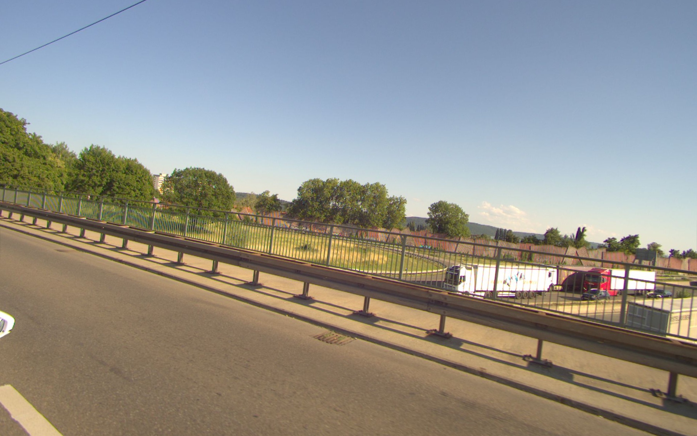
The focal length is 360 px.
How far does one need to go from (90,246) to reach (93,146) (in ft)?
254

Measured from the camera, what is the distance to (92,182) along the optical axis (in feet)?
238

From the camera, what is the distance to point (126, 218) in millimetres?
16667

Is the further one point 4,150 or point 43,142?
point 43,142

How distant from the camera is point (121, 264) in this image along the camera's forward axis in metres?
8.50

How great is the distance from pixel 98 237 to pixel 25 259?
5.27m

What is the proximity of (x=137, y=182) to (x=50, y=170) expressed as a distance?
32.7 m

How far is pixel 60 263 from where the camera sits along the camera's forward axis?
7779mm

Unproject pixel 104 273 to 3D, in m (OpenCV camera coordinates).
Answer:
(-5.09, 0.90, 7.40)

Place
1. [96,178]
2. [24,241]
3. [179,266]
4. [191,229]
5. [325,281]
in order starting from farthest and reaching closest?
[96,178], [191,229], [24,241], [179,266], [325,281]

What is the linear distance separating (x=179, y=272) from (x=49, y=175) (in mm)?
50938

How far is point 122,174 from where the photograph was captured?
73658 millimetres

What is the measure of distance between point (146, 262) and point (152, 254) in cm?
131

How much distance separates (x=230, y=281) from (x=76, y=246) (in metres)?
5.60

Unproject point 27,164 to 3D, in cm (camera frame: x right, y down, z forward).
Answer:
(-3850, -727, 4278)

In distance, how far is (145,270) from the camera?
7.99 meters

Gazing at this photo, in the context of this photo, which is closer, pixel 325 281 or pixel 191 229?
pixel 325 281

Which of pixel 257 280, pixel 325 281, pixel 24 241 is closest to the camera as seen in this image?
pixel 325 281

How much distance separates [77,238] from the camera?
11535mm

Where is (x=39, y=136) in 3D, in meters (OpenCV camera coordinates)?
(-40.19, -11.30, 46.31)

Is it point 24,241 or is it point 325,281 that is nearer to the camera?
point 325,281

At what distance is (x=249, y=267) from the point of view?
711 centimetres

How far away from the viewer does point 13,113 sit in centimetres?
4670
